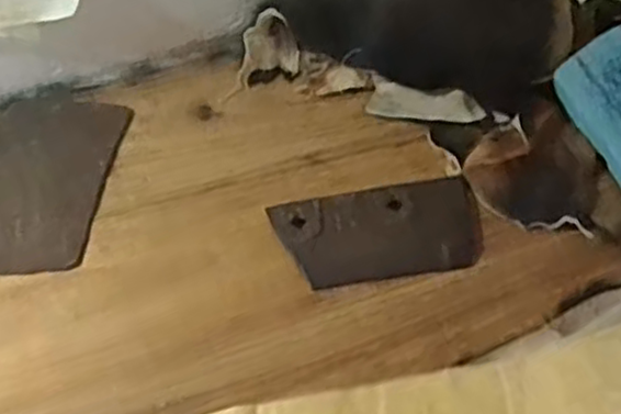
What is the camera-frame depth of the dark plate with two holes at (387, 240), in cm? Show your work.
Opposite edges: (283, 245), (480, 217)
Physical size across the view: about 16.9 cm
Size in the image = sqrt((480 - 283)^2 + (245 - 217)^2) = 199 px
Focal length: about 780 px
Depth = focal length * physical size / size in the image = 780 * 16.9 / 199 = 66.2 cm
